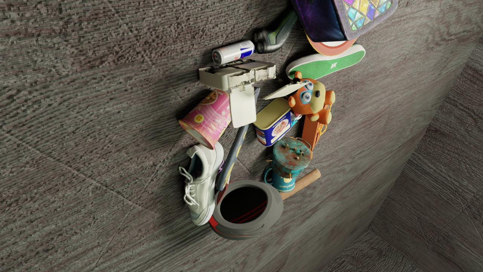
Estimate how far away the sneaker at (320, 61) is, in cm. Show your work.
Edge pixels: (286, 74), (365, 53)
Physical span across the line of sight ≈ 22.4 cm
Span in the image = √((365 − 286)² + (74 − 53)²) = 82 px
Focal length ≈ 350 px
Distance from the camera = focal length × physical span ÷ span in the image = 350 × 22.4 ÷ 82 = 95.6 cm
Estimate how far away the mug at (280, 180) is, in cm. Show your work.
Edge pixels: (263, 173), (294, 187)
Physical span across the line of sight ≈ 11.5 cm
Span in the image = √((294 − 263)² + (187 − 173)²) = 34 px
Distance from the camera = focal length × physical span ÷ span in the image = 350 × 11.5 ÷ 34 = 118.4 cm
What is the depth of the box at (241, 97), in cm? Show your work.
Edge pixels: (199, 76), (275, 76)
Physical span across the line of sight ≈ 15.4 cm
Span in the image = 275 − 199 = 76 px
Distance from the camera = focal length × physical span ÷ span in the image = 350 × 15.4 ÷ 76 = 70.9 cm
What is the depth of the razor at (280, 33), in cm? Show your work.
Edge pixels: (255, 46), (297, 18)
Physical span across the line of sight ≈ 11.4 cm
Span in the image = √((297 − 255)² + (46 − 18)²) = 50 px
Distance from the camera = focal length × physical span ÷ span in the image = 350 × 11.4 ÷ 50 = 79.8 cm
